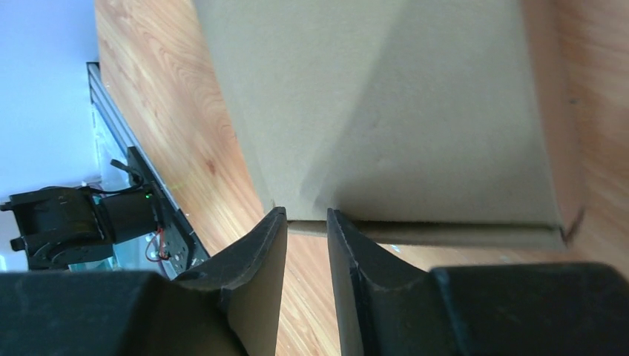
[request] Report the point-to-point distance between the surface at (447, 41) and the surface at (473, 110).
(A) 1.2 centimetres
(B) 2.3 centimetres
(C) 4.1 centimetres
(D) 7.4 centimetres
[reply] B
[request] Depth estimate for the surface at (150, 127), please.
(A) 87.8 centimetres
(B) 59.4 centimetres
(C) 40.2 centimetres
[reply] C
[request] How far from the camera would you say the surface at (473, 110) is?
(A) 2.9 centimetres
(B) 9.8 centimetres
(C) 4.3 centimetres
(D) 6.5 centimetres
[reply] B
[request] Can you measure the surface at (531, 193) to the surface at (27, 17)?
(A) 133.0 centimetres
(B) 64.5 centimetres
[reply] B
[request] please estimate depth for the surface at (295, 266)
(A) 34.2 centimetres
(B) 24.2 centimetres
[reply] B
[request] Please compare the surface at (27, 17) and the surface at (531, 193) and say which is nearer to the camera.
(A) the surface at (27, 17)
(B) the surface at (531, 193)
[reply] B
